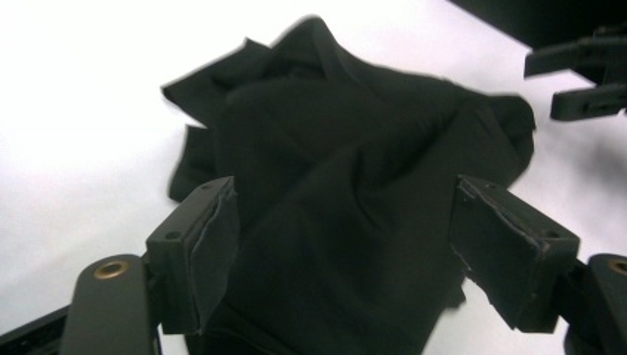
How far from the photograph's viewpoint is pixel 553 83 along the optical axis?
39.9 cm

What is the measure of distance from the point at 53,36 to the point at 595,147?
0.493 metres

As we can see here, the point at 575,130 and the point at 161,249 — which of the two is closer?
the point at 161,249

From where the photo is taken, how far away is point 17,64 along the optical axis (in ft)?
0.679

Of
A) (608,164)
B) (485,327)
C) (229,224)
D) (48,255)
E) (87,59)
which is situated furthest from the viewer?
(608,164)

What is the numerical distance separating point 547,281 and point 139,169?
0.189m

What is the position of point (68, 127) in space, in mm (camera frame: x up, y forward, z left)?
(29, 187, 144)

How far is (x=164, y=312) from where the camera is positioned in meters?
0.066

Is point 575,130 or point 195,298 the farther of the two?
point 575,130

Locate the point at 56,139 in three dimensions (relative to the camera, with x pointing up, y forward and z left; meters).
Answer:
(0.021, 0.180, 0.145)

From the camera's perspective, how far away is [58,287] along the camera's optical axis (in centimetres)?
13.7

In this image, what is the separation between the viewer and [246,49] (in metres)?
0.271

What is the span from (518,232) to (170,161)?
0.585 feet

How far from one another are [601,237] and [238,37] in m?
0.339

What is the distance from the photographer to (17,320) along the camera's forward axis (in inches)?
4.98

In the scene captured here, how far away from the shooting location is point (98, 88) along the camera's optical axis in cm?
21.1

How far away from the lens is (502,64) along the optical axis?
0.397 metres

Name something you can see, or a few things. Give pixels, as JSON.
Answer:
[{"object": "garment", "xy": [348, 184]}]
